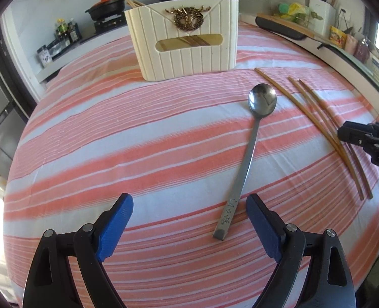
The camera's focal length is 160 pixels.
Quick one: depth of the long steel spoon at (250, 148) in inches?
Approx. 5.5 inches.

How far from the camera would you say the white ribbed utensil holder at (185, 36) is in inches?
Approx. 6.5 inches.

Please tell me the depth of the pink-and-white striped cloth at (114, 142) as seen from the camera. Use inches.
Approx. 6.2 inches.

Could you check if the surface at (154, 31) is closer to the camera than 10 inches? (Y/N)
Y.

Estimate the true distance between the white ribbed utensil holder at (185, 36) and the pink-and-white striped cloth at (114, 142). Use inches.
Approx. 6.5 inches.

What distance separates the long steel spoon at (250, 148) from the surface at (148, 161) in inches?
Approx. 3.8 inches.

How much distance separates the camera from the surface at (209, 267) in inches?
Approx. 3.5 inches.

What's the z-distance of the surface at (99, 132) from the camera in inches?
Approx. 6.6 inches.

